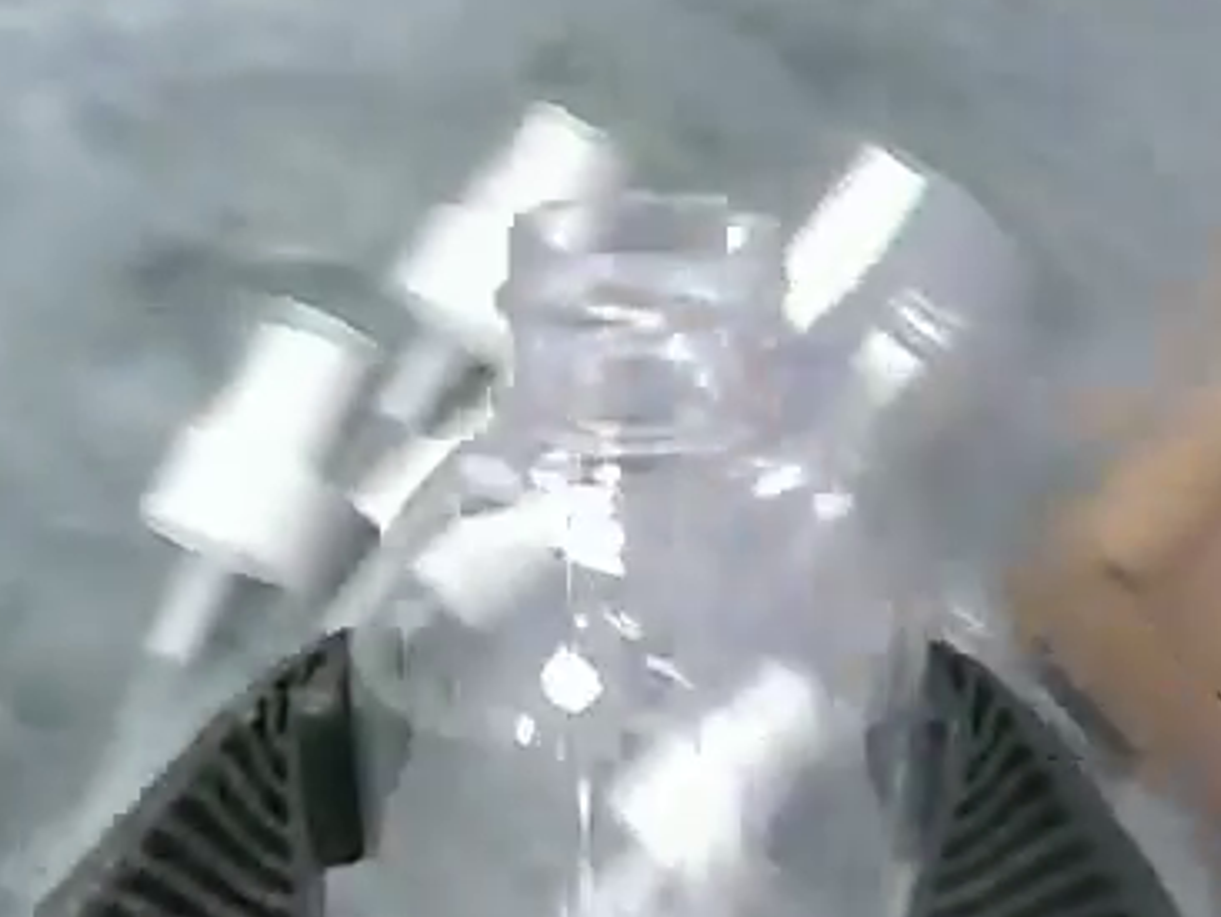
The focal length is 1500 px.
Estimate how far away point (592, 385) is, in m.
0.124
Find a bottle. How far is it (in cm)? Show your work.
Location: (595, 658)
Endpoints: (358, 714), (881, 723)
Size in the image = √((881 - 358)² + (723 - 714)²) = 523 px
Physical size ≈ 4.2 cm
Distance = focal length · physical size / size in the image = 1500 · 4.2 / 523 = 12.0 cm
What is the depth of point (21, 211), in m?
0.252
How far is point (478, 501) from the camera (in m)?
0.124
